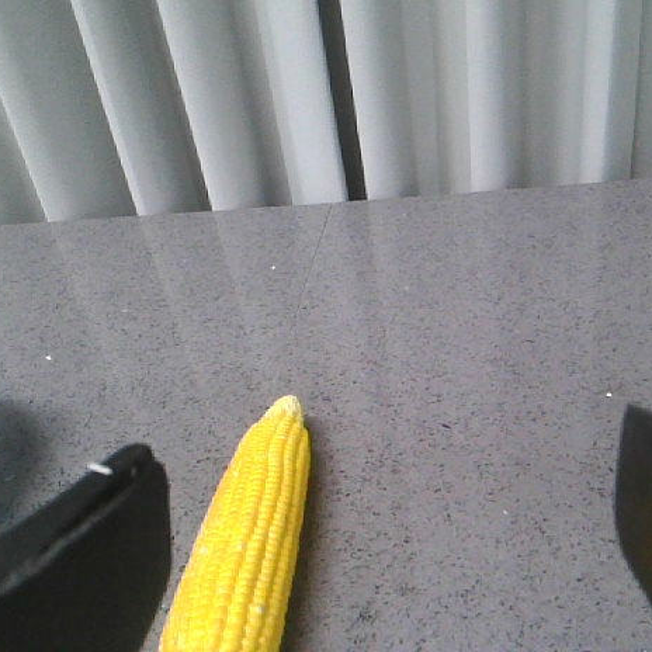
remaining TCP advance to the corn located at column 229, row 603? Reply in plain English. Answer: In the pointing direction, the distance still to close between the jaws and the corn located at column 229, row 603 is 13.3 centimetres.
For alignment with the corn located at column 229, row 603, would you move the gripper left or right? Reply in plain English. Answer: In this image, the corn located at column 229, row 603 sits on the gripper's left.
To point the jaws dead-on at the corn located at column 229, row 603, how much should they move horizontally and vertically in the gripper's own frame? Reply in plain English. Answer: The alignment correction needed for the corn located at column 229, row 603 in the gripper's own frame is 6.9 centimetres left and 15.3 centimetres down.
